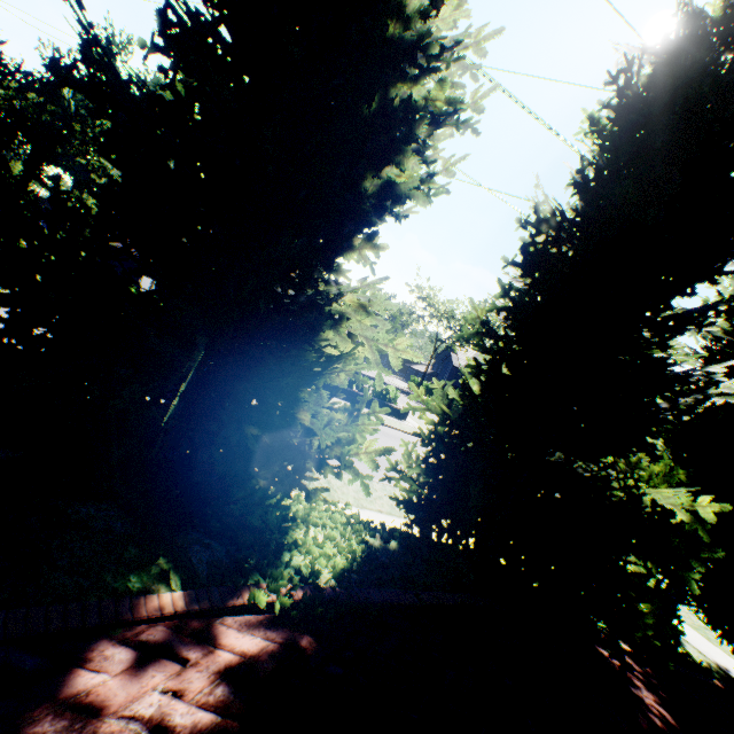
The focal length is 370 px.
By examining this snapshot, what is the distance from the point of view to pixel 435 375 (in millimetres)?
71750

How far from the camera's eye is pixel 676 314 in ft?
17.2

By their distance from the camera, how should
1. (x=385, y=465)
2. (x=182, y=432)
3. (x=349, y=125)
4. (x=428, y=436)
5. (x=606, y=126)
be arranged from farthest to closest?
(x=385, y=465), (x=606, y=126), (x=428, y=436), (x=349, y=125), (x=182, y=432)

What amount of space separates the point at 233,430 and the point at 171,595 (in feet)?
3.97

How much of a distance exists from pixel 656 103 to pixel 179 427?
7.52m

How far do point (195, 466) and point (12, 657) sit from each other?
2.06 meters

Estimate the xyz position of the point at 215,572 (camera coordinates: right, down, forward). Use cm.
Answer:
(-125, 169, 301)

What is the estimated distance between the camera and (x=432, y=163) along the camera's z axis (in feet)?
16.5

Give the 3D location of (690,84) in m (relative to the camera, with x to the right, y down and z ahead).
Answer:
(4.68, -4.08, 5.30)

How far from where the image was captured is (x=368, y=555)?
4309mm

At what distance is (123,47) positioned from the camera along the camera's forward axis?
207 feet

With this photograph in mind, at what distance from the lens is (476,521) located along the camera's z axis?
5266mm

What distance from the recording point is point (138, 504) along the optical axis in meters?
2.89

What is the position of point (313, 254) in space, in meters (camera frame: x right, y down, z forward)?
(-0.59, -1.25, 4.06)

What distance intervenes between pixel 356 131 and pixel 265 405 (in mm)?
2473

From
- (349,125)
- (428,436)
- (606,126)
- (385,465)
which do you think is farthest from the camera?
(385,465)

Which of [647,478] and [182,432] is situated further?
[647,478]

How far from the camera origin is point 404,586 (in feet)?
13.8

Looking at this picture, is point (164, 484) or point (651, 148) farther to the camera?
point (651, 148)

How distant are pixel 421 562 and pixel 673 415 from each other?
436 centimetres

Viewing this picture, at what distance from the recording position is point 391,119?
3.24m

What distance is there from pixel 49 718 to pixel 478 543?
18.5 feet

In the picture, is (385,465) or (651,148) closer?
(651,148)
